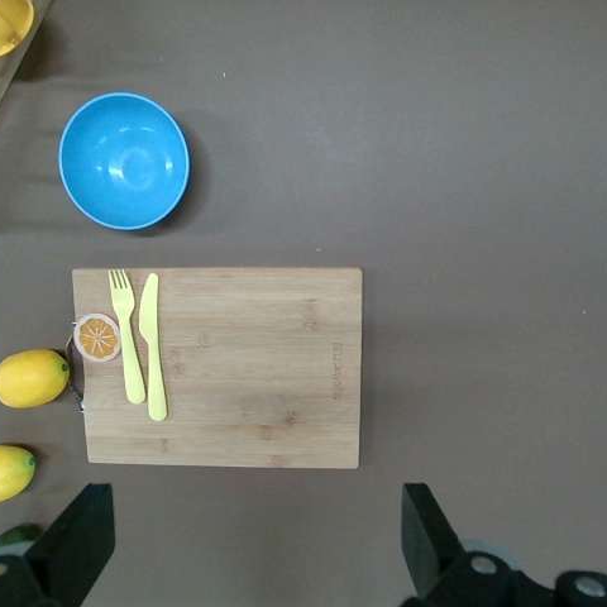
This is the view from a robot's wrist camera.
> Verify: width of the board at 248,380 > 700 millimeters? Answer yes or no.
no
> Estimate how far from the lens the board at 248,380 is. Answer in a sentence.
Seen from the camera, the board at 248,380 lies at a depth of 566 millimeters.
